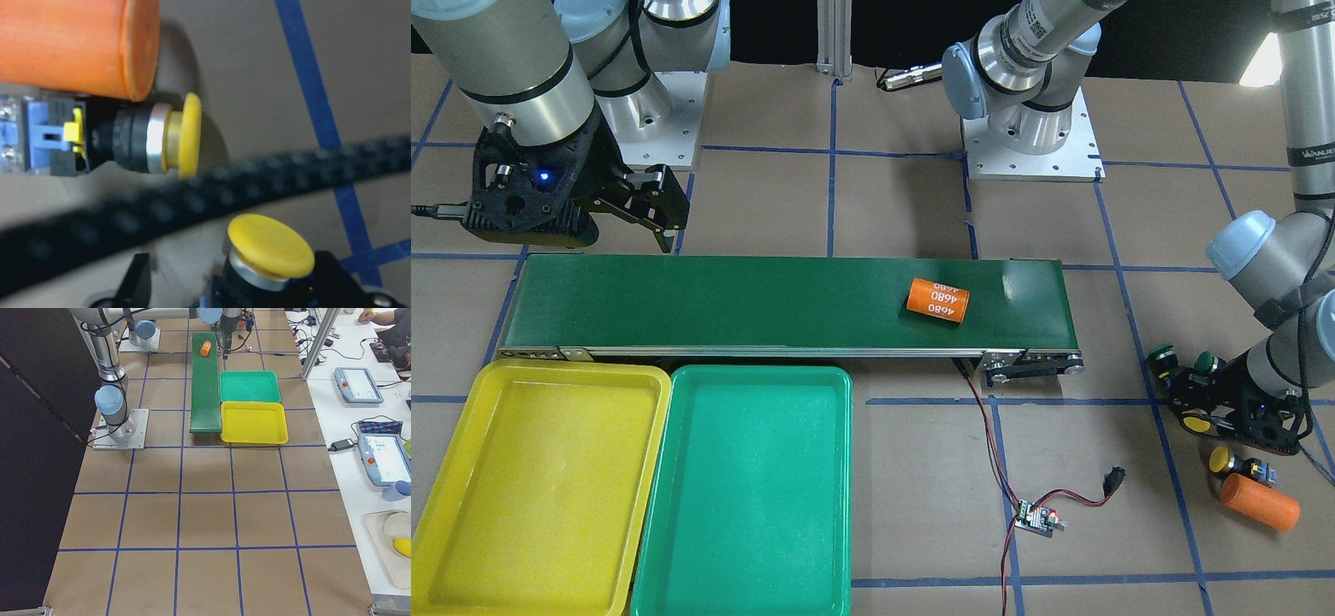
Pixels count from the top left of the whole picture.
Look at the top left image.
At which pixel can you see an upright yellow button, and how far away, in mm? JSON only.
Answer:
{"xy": [270, 244], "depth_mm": 123}

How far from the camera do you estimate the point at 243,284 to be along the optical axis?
0.124 meters

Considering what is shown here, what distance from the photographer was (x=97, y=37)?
93 mm

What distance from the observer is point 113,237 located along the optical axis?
0.148 meters

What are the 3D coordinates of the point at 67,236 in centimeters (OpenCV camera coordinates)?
(-6.6, 3.8, 14.1)

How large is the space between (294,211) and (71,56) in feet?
0.387

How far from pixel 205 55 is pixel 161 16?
0.026 m

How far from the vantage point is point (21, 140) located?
0.109 meters

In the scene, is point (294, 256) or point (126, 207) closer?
point (294, 256)

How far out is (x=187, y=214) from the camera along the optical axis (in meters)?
0.151

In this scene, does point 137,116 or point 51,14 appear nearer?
point 51,14

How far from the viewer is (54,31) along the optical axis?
0.092m

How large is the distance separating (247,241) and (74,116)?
0.082m

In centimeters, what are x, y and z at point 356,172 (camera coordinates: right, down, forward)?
(7.2, 0.9, 14.4)

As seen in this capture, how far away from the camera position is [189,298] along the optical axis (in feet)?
0.523

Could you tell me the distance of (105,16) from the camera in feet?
0.298

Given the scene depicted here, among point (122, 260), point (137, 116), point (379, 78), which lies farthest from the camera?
point (122, 260)

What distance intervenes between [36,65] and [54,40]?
12 millimetres
